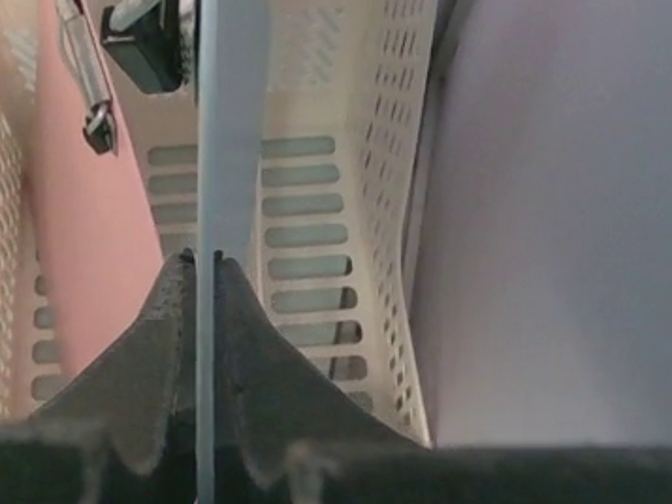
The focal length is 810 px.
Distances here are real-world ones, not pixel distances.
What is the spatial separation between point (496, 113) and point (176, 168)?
0.784 ft

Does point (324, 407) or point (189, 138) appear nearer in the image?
point (324, 407)

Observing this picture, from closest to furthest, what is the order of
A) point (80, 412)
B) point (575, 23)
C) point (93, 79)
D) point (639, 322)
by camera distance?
point (80, 412)
point (639, 322)
point (93, 79)
point (575, 23)

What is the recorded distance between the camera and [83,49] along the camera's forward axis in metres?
0.27

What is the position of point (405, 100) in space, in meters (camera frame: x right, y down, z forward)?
(0.036, -0.081, 0.437)

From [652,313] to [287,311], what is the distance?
1.105 feet

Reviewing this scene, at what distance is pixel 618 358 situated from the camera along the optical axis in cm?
25.2

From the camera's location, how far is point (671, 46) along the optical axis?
9.75 inches

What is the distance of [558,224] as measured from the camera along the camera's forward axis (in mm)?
324

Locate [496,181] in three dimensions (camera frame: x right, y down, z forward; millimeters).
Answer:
(78, -36, 420)

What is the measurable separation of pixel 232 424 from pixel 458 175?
44.0 centimetres

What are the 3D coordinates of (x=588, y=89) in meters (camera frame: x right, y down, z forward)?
(0.092, -0.061, 0.314)

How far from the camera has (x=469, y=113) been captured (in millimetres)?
511

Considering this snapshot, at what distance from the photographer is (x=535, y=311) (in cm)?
33.5

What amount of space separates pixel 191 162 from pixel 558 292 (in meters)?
0.33

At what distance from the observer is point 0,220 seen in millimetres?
484

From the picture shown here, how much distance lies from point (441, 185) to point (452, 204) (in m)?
0.04

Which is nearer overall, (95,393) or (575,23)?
(95,393)

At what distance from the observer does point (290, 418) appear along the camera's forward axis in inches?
3.12

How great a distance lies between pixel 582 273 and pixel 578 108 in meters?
0.07

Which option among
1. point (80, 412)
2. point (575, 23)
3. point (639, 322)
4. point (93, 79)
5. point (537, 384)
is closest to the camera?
point (80, 412)

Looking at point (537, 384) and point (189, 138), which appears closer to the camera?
point (537, 384)

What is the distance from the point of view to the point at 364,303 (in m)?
0.56
